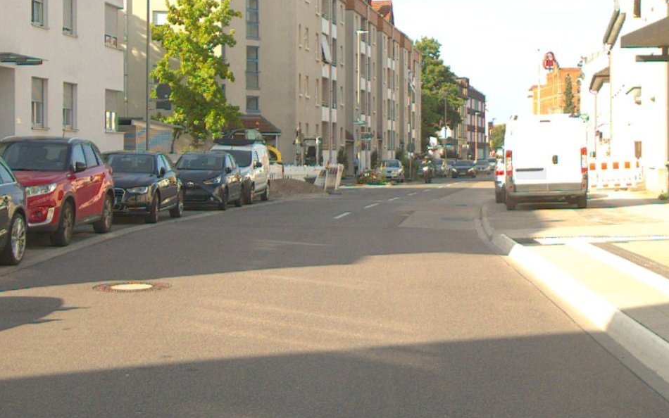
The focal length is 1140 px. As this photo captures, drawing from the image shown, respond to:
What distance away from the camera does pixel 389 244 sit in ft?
59.7

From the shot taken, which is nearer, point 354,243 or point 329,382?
point 329,382

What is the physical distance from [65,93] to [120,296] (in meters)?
23.2

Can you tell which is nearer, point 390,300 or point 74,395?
point 74,395

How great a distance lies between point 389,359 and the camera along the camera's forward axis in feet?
26.9

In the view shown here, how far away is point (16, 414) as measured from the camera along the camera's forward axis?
6.57 metres

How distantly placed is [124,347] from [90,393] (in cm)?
168

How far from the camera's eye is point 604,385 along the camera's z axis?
7510mm

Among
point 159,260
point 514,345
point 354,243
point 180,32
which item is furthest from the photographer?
point 180,32

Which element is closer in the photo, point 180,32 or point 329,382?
point 329,382

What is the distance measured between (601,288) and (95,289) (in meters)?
5.26

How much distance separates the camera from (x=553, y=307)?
11.0m

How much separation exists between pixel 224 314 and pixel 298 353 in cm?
200

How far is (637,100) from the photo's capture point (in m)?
45.5

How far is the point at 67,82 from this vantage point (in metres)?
33.6

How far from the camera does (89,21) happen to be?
35.5 m

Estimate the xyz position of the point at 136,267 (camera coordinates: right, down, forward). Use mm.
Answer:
(-2495, 702, 14288)

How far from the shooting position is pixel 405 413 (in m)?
6.58

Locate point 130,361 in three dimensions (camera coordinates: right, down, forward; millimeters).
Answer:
(-1432, 1020, 8008)

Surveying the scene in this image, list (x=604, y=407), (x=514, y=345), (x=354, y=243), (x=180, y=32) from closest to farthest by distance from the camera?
(x=604, y=407)
(x=514, y=345)
(x=354, y=243)
(x=180, y=32)

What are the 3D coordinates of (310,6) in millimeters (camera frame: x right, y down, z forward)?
(-1498, -12018, 70343)

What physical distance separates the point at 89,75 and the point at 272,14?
103ft

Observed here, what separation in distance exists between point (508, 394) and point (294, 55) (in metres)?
59.6
